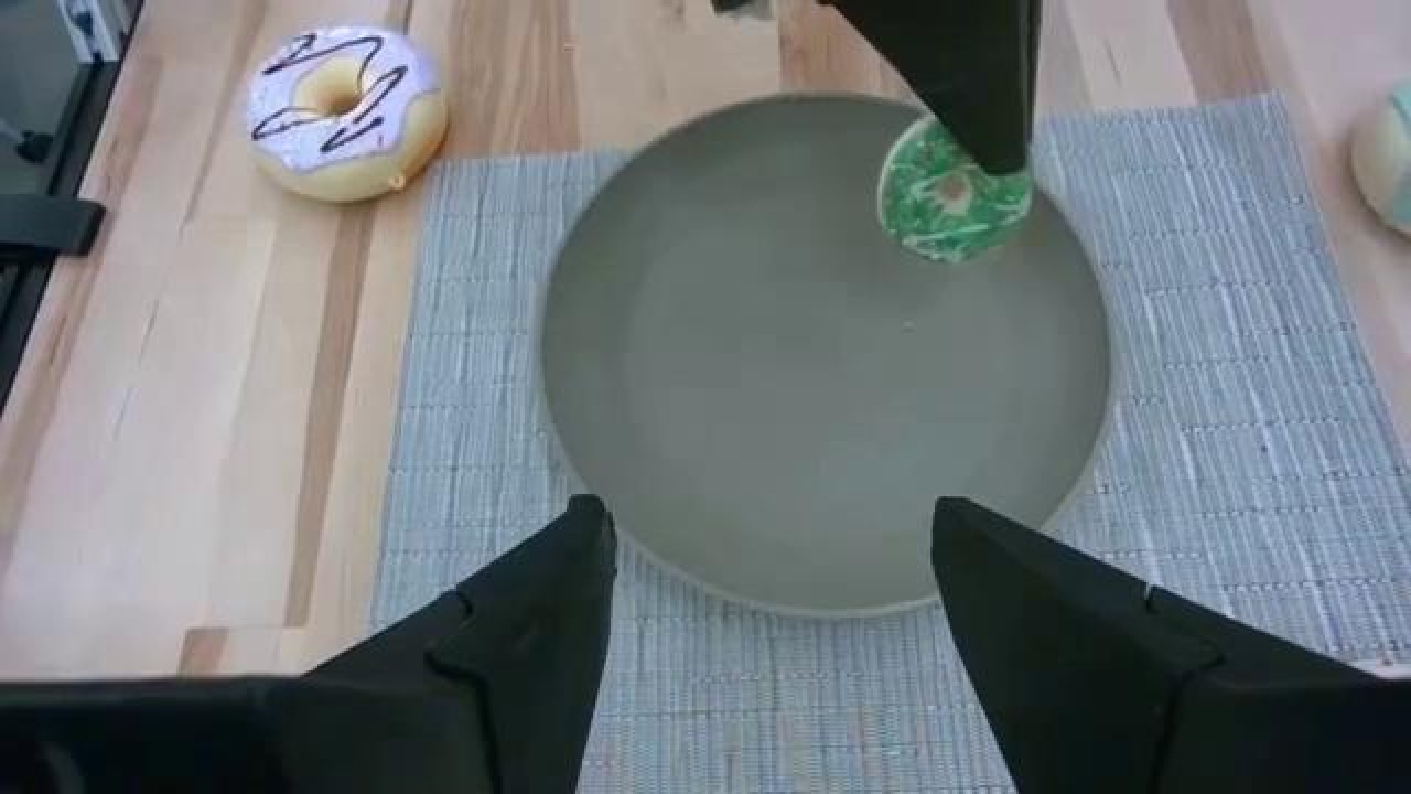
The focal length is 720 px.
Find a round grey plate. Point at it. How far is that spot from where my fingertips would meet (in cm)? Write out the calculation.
Where the fingertips would meet: pixel (777, 523), depth ≈ 10.9 cm
Round grey plate: pixel (805, 382), depth ≈ 26.2 cm
Forward = object depth - fingertip depth = 26.2 - 10.9 = 15.3 cm
Right of the fingertips ≈ 2.5 cm
Down from the fingertips ≈ -2.5 cm
Distance = √(forward² + right² + down²) = √(15.3² + 2.5² + (-2.5)²) = 15.7 cm
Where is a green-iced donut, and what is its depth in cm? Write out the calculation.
Pixel: (953, 210)
Opposite edges: (884, 163), (1013, 234)
Size in the image = √((1013 - 884)² + (234 - 163)²) = 147 px
Actual size ≈ 4.8 cm
Distance = focal length × actual size / size in the image = 720 × 4.8 / 147 = 23.5 cm
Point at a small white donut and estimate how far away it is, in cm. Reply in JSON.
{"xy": [1379, 184], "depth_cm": 26.8}
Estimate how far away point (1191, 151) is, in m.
0.293
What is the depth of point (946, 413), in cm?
25.3
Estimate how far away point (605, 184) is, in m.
0.272
